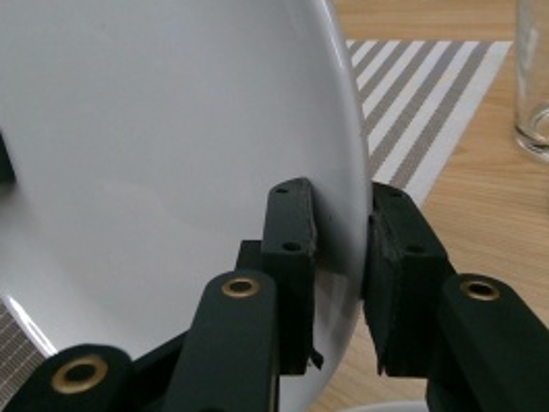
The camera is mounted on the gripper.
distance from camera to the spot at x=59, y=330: 19.7 centimetres
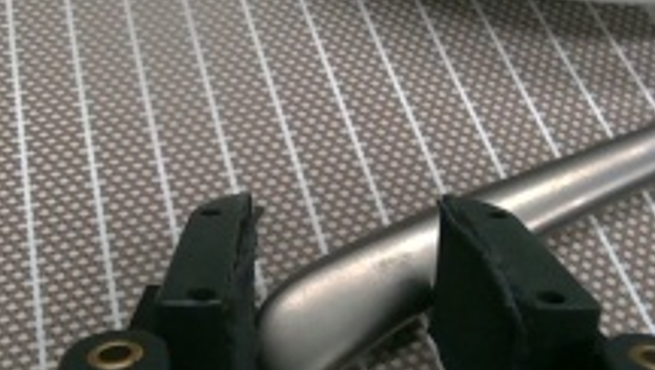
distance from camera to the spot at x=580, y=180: 12.6 centimetres
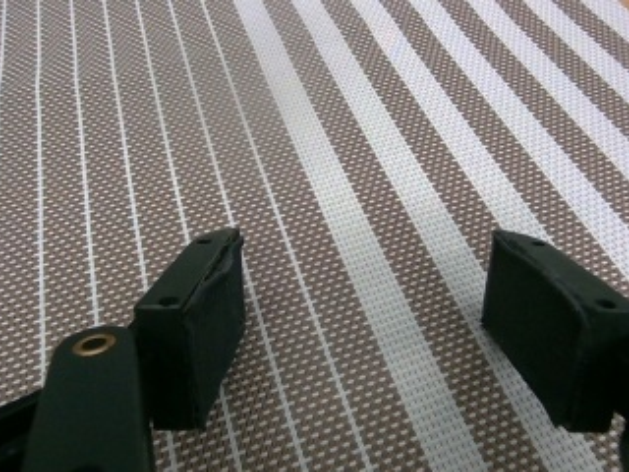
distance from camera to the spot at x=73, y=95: 14.9 centimetres
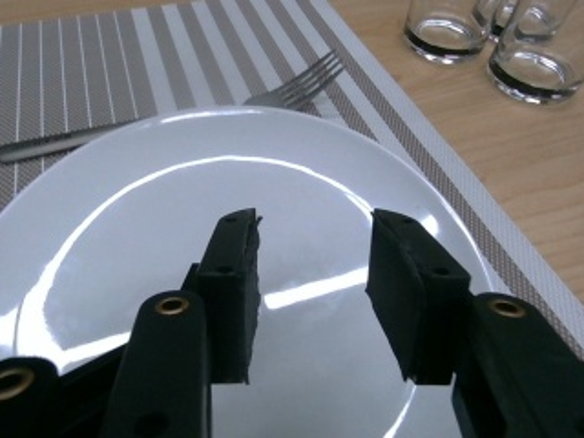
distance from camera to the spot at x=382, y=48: 28.3 centimetres
